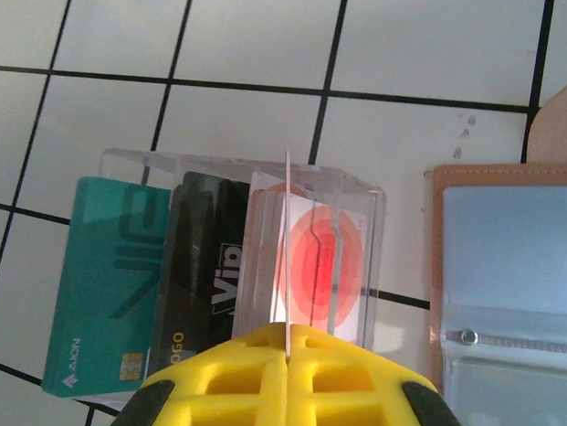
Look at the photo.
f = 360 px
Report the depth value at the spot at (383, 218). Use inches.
around 7.1 inches
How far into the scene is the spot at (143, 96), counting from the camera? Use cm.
around 22.8 centimeters
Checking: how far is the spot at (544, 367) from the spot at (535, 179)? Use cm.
around 8.1 centimeters
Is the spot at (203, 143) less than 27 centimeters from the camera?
yep
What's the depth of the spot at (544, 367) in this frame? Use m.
around 0.152 meters
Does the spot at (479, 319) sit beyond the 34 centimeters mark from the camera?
nope
